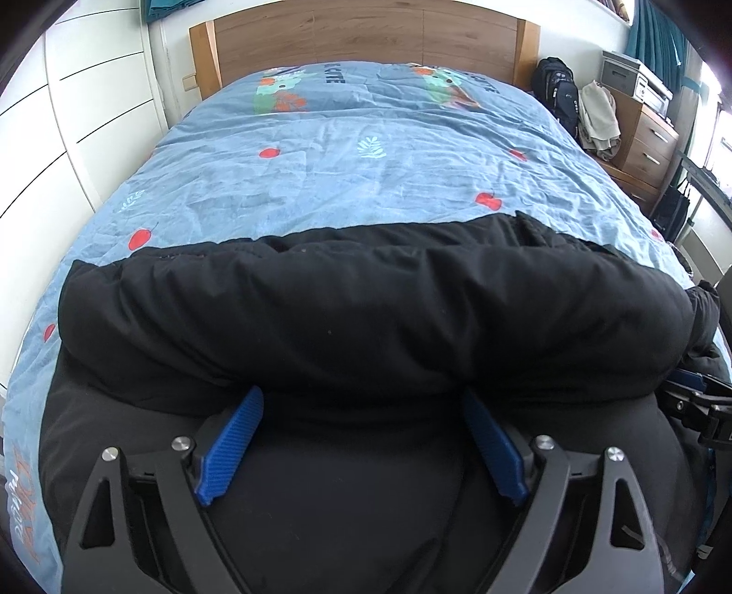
Is the separation between point (471, 203) and the camera under 20 cm? (Y/N)
N

distance from camera to point (393, 210)? No need to be exact.
34 cm

the depth at point (567, 232)? No need to be exact.
33 cm

Camera distance of point (272, 92)? No need to be exact.
66 cm

Work out how far point (575, 177) is from the camera's viewpoint. No need to be exact.
44 cm

